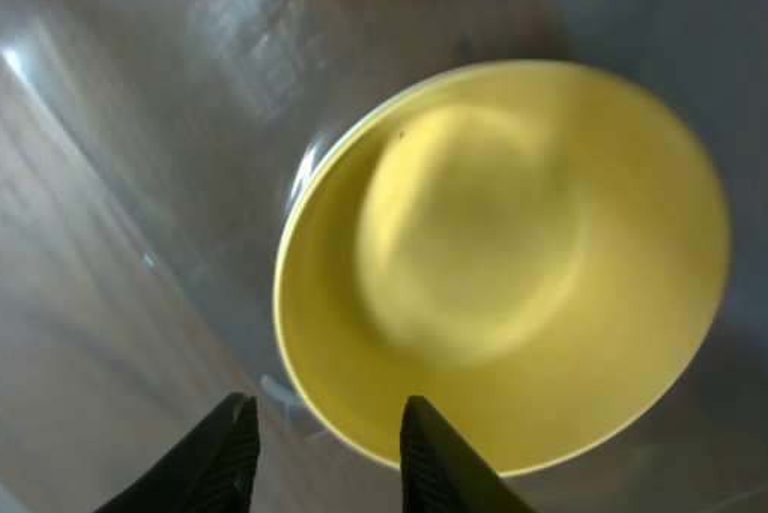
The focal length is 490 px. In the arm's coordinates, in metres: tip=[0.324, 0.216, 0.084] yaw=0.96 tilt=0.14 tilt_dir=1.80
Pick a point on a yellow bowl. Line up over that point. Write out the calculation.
Yellow bowl: at (502, 254)
Where the gripper would land: (306, 309)
Error right in the image ≈ 0.073 m
Error up in the image ≈ 0.007 m
Image right, in the arm's axes = (cos(yaw), sin(yaw)) = (cos(0.96), sin(0.96)) = (0.574, 0.819)
Image up, in the arm's axes = (-sin(yaw), cos(yaw)) = (-0.819, 0.574)
Move = error right * image right + error up * image up = 0.073 * (0.574, 0.819) + 0.007 * (-0.819, 0.574) = (0.036, 0.064) m
Target = tip + move = (0.324, 0.216) + (0.036, 0.064) = (0.360, 0.280) m
Length of the move = sqrt(0.036^2 + 0.064^2) = 0.073 m
Lined up to begin with (within 0.02 m)? 0.073 >= 0.02, so no
